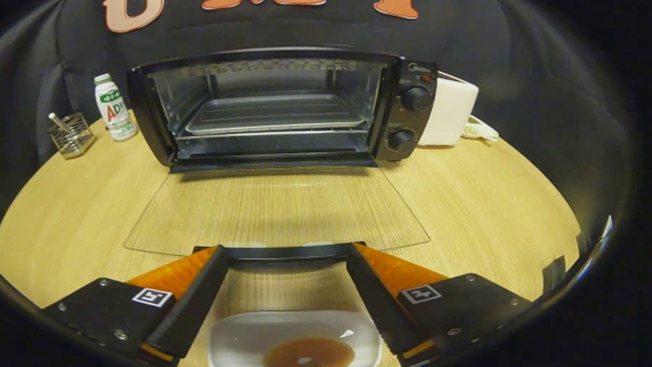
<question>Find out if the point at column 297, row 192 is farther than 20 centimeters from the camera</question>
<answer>yes</answer>
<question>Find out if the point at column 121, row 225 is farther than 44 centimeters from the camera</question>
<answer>no</answer>
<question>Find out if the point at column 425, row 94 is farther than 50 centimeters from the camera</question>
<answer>no</answer>
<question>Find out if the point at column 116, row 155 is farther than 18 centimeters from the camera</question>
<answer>yes</answer>
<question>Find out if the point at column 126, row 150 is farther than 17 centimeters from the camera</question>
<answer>yes</answer>
